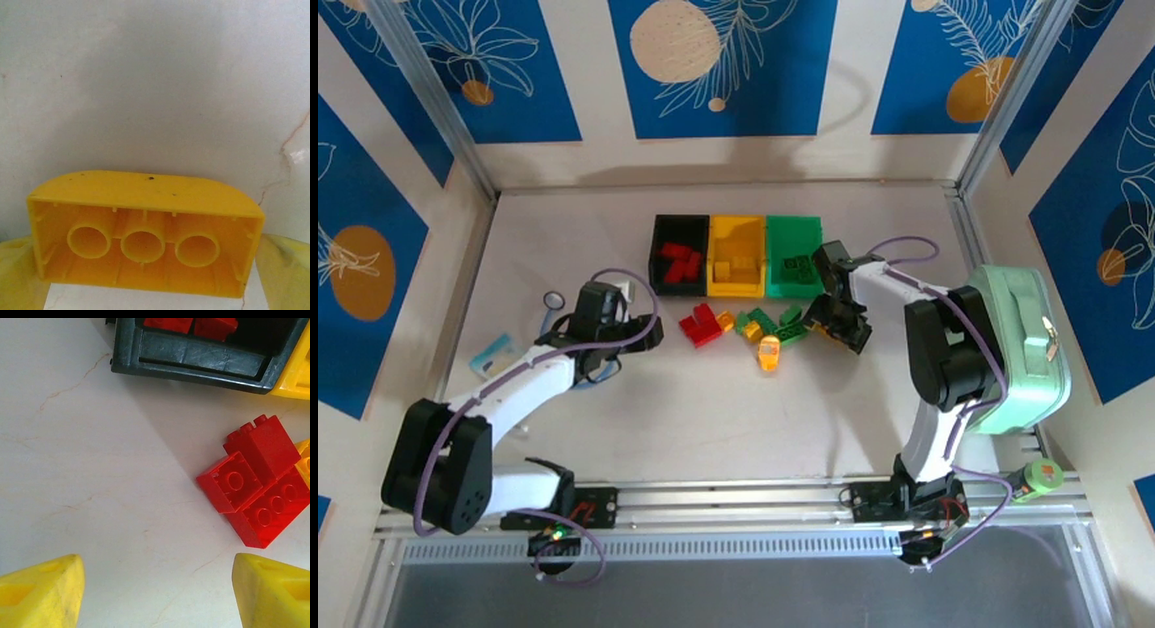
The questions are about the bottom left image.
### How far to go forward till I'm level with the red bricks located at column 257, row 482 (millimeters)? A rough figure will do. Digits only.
88

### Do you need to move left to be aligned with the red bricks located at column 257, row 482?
nope

